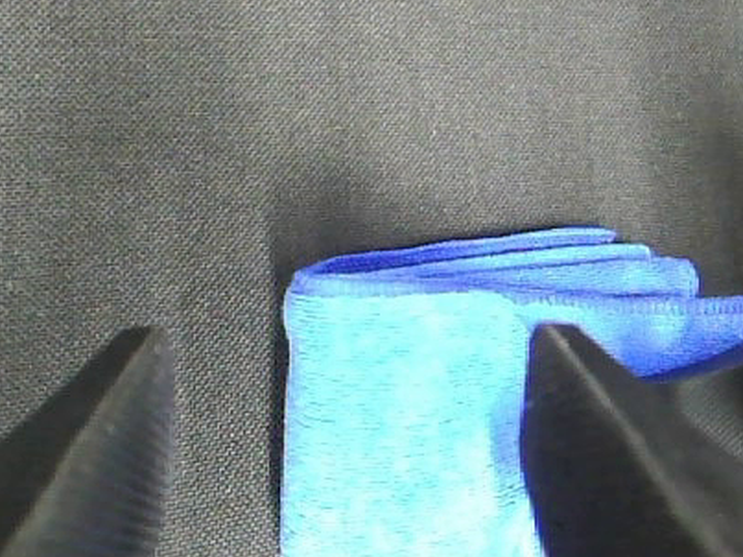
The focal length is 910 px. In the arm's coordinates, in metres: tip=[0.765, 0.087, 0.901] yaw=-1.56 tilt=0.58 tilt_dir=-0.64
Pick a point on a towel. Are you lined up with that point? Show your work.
Towel: pixel (408, 449)
Where the gripper would land: (133, 300)
Error right in the image ≈ 0.083 m
Error up in the image ≈ -0.046 m
Image right, in the arm's axes = (cos(yaw), sin(yaw)) = (cos(-1.56), sin(-1.56)) = (0.011, -1.000)
Image up, in the arm's axes = (-sin(yaw), cos(yaw)) = (1.000, 0.011)
Move = error right * image right + error up * image up = 0.083 * (0.011, -1.000) + (-0.046) * (1.000, 0.011) = (-0.045, -0.084) m
Goal = tip + move = (0.765, 0.087) + (-0.045, -0.084) = (0.720, 0.003) m
Length of the move = sqrt((-0.045)^2 + (-0.084)^2) = 0.095 m
Lined up (within 0.02 m)? 0.095 >= 0.02, so no
